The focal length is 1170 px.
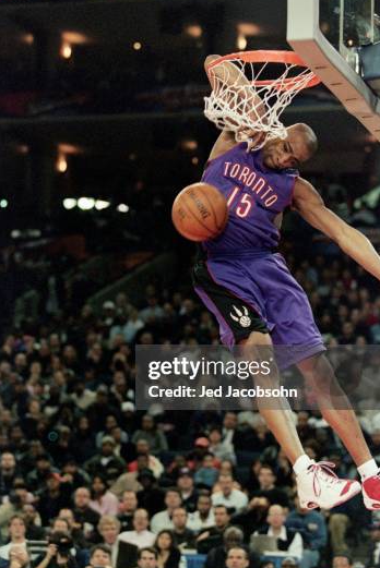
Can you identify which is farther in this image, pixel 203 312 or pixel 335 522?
pixel 203 312

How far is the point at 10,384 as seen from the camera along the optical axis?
522 inches

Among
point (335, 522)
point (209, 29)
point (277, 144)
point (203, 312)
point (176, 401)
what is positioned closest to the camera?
point (277, 144)

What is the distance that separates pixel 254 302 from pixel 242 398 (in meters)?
5.73

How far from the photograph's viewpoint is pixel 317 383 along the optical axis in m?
5.64

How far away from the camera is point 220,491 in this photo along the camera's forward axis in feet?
33.4

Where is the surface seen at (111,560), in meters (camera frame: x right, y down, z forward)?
(-0.65, 2.29, 9.73)

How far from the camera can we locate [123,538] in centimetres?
988

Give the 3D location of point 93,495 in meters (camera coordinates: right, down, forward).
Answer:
(-0.89, 1.95, 10.83)

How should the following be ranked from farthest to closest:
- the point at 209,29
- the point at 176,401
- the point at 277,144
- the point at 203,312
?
1. the point at 209,29
2. the point at 203,312
3. the point at 176,401
4. the point at 277,144

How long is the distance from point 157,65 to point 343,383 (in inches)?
317

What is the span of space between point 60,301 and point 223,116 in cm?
1116

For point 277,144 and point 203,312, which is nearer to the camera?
point 277,144

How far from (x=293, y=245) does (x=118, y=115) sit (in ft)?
12.9

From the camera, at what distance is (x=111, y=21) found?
1772 cm

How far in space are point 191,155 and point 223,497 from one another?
36.1ft

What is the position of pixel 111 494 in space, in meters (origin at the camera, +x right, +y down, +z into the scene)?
(-0.71, 1.92, 10.69)

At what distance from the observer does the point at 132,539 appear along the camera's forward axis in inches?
388

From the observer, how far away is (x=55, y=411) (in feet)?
41.9

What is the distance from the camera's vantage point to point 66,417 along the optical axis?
41.1 feet

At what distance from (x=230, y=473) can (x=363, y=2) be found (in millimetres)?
5983

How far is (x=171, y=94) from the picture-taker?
681 inches

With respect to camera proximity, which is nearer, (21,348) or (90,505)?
(90,505)
